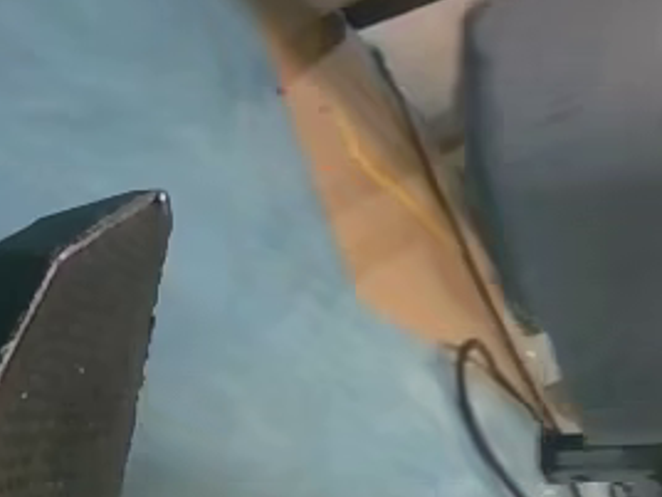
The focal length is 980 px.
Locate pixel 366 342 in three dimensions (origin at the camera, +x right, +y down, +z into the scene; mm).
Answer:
(20, 48, 509)

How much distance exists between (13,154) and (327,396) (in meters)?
0.181

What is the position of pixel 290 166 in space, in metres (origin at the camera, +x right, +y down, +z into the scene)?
(-0.022, -0.047, 0.560)

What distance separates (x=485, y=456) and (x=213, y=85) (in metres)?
0.269

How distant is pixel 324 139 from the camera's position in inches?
26.46

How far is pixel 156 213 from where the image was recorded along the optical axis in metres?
0.105

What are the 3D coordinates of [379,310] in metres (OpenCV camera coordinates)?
(0.029, 0.034, 0.558)

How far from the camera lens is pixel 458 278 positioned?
32.40 inches

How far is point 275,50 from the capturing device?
26.70 inches

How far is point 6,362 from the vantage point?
0.070m

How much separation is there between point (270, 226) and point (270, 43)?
0.824ft

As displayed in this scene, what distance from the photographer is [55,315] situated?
7.8 cm

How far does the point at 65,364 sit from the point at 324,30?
0.838m

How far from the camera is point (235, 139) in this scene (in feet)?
1.626

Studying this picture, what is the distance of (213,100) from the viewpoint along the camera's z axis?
1.632ft

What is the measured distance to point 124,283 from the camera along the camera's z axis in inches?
3.74
